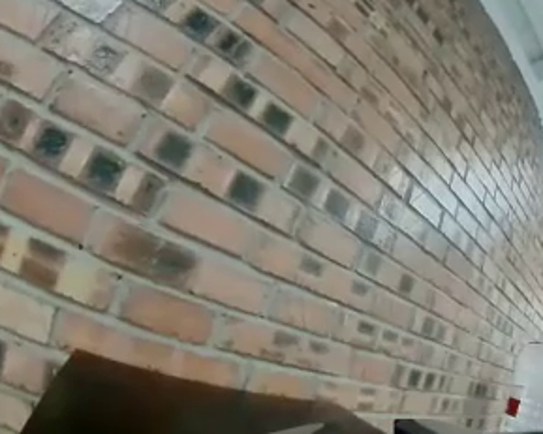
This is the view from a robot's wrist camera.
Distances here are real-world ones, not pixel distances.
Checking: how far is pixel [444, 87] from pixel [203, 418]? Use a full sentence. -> The distance from pixel [444, 87] to pixel [203, 418] is 83.8 cm.
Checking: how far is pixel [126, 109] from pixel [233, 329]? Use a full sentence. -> The distance from pixel [126, 109] to pixel [233, 329] is 31.3 cm.
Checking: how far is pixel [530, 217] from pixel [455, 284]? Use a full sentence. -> The distance from pixel [530, 217] to pixel [455, 284] is 66.2 cm.
